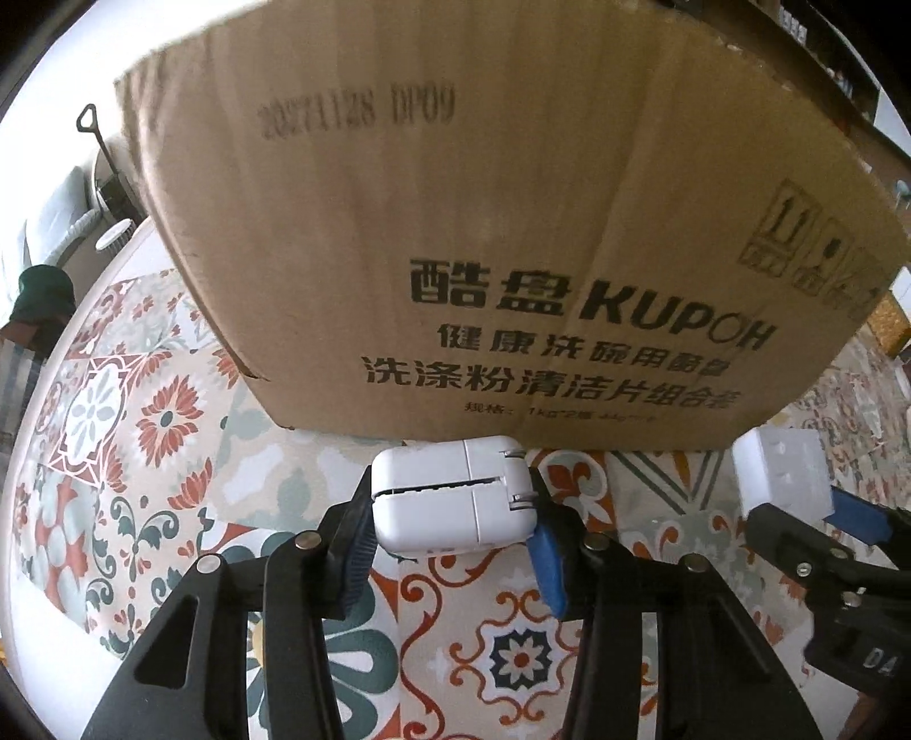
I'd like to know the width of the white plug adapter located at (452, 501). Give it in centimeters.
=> 4.3 centimeters
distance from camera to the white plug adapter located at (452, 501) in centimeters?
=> 8.8 centimeters
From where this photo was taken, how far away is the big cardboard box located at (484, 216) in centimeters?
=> 5.9 centimeters
